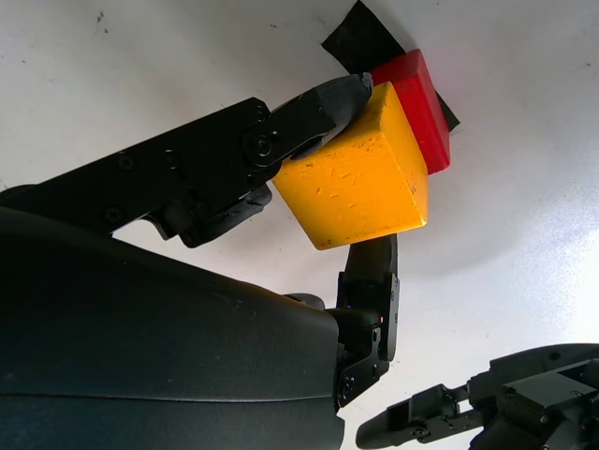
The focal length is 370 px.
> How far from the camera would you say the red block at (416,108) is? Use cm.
Its depth is about 15.7 centimeters.
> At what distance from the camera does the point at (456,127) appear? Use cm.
I'd estimate 20.7 centimeters.
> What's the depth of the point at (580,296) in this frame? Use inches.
It's roughly 10.1 inches from the lens.
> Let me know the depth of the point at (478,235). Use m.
0.248 meters from the camera.
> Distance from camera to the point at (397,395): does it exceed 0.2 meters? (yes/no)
yes
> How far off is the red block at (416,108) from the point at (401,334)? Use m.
That's roughly 0.233 meters.
